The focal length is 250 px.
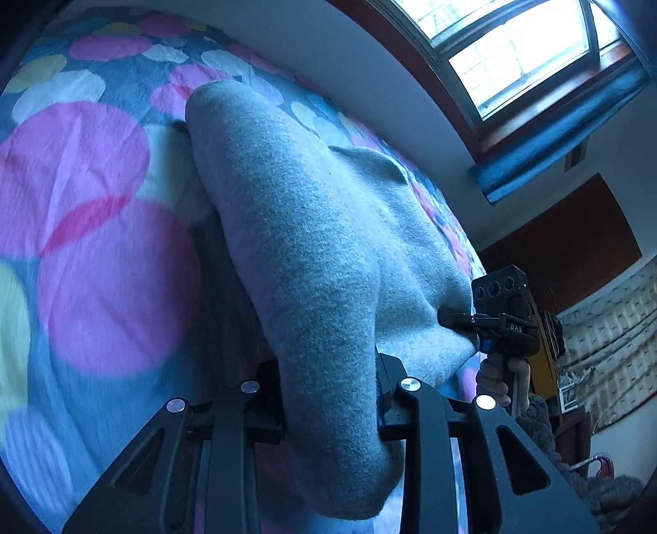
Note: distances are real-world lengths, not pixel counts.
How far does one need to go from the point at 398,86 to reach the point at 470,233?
151.9cm

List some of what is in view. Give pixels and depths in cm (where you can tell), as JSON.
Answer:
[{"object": "bed cover", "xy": [95, 230]}, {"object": "window", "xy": [518, 49]}, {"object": "rolled blue blind", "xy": [563, 136]}, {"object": "grey fleece garment", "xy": [312, 255], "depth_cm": 8.6}]

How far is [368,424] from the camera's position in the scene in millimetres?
67

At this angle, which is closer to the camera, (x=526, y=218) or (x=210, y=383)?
(x=210, y=383)

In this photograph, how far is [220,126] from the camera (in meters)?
0.119

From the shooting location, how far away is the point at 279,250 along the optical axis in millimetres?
86

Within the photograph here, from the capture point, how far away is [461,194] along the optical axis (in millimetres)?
1219

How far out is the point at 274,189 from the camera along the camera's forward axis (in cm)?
9.6

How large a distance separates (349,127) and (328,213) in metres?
0.538

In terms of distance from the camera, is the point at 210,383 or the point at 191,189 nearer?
the point at 210,383

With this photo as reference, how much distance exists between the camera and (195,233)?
15.0cm

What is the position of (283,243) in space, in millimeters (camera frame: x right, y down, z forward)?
(-16, -11, 87)

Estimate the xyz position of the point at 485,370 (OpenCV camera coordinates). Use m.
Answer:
(0.201, 0.123, 0.260)

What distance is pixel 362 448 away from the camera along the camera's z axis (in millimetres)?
63

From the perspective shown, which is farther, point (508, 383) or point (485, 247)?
point (485, 247)

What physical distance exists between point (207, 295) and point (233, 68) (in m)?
0.398

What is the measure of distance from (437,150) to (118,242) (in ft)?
3.509

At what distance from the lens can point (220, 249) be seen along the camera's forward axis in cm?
15.9
